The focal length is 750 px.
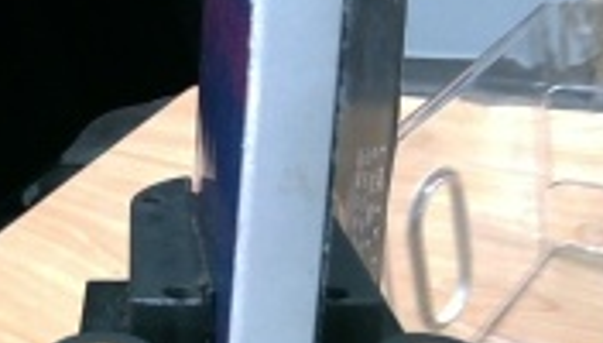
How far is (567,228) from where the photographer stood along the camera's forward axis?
1.339 feet

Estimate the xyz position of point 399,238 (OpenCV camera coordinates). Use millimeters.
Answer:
(37, 27, 309)

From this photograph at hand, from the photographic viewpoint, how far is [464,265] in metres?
0.36

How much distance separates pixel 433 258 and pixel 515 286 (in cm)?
7.7

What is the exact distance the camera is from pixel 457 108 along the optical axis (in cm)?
32.5

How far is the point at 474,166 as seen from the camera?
34.8 cm

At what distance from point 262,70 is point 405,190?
247 millimetres

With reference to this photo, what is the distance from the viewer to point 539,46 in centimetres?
36.7

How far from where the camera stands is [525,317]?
401 mm

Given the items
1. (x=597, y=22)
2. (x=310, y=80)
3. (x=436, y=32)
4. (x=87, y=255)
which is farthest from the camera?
(x=436, y=32)

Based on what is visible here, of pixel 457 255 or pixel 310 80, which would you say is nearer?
pixel 310 80

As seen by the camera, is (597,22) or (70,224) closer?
(597,22)

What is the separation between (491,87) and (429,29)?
1.50m

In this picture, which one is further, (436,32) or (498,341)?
(436,32)

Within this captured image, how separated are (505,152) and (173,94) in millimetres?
1603

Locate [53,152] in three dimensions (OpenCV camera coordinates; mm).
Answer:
(-594, -47, 1718)

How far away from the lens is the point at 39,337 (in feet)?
1.53

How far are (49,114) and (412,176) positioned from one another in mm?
1528

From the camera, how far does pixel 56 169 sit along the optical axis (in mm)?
1729

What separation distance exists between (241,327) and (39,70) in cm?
170.5

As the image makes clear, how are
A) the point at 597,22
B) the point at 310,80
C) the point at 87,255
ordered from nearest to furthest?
the point at 310,80 → the point at 597,22 → the point at 87,255

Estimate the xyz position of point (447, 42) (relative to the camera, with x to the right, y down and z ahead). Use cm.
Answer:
(32.1, -29.3, 180.8)

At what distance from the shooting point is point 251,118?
0.06 meters
